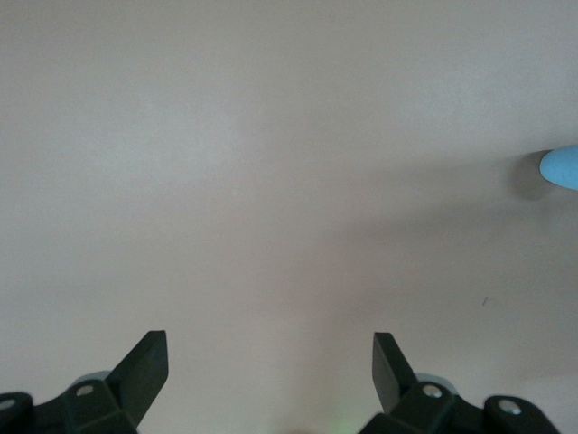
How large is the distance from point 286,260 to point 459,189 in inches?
12.68

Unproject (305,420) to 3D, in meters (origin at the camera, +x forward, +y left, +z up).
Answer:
(0.681, -0.027, -0.391)

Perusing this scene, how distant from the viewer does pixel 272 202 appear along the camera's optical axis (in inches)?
23.74

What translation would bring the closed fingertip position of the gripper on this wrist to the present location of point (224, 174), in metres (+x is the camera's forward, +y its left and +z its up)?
(0.430, 0.104, 0.140)

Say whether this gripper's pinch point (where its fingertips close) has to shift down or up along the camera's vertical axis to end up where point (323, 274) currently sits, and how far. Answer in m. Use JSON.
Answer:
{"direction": "down", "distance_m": 0.033}

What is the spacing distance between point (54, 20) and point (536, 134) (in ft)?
2.641

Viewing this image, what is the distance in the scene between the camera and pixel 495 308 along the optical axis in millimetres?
637

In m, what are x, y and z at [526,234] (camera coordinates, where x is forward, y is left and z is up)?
(0.612, -0.414, -0.024)

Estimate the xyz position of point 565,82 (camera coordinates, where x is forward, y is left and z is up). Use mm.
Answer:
(565, -445, 224)

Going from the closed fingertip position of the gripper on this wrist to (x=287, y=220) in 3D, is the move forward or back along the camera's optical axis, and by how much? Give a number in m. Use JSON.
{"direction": "forward", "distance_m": 0.444}

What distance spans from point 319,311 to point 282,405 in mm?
207

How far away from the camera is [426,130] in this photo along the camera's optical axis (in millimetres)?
580

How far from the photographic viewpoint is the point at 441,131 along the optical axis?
0.580 m

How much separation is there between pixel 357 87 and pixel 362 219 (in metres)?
0.219

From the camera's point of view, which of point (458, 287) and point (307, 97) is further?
point (458, 287)

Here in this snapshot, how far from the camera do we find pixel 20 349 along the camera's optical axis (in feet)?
2.151

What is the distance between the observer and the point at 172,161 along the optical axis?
59.1 cm

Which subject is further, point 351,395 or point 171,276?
point 351,395

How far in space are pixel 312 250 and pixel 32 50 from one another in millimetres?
562

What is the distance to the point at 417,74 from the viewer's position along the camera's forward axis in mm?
564

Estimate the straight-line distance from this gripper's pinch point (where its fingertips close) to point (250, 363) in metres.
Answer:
0.540

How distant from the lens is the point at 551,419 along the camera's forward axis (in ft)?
2.222

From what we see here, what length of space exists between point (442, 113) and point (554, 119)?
189mm

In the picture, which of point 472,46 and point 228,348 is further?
point 228,348

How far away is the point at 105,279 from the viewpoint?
24.80 inches
